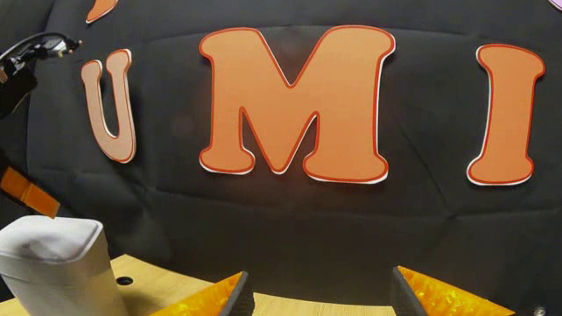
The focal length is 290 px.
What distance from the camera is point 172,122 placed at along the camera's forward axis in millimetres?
559

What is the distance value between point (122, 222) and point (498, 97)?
3.202ft

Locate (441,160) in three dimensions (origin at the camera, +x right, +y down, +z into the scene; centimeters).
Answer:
(27.5, 0.7, 42.2)

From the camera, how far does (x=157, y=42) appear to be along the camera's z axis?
1.783 ft

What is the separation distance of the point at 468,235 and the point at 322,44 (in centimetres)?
49.9

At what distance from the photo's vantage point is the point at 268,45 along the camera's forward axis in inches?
18.49

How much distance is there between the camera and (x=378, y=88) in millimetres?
429

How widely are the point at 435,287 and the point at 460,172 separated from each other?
39.5 cm

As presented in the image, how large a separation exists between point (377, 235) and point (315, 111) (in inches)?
11.33

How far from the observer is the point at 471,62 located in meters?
0.37

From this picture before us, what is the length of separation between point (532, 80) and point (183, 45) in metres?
0.70

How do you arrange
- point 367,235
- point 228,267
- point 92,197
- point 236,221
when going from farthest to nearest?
point 92,197, point 228,267, point 236,221, point 367,235

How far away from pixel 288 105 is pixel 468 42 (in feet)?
1.16

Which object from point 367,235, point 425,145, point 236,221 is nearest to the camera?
point 425,145

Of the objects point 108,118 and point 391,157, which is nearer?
point 391,157

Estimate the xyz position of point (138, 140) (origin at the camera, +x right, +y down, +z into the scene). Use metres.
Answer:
(-0.340, -0.044, 0.601)

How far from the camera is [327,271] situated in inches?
21.57

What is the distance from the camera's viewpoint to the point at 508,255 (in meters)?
0.41

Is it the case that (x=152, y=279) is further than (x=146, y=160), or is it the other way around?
(x=152, y=279)

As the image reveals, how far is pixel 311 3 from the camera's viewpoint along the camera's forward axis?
44.0 centimetres

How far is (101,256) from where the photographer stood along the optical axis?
1.267 feet

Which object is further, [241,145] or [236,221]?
[236,221]

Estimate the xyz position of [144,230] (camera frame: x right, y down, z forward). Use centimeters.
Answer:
(-38.6, 22.9, 68.6)
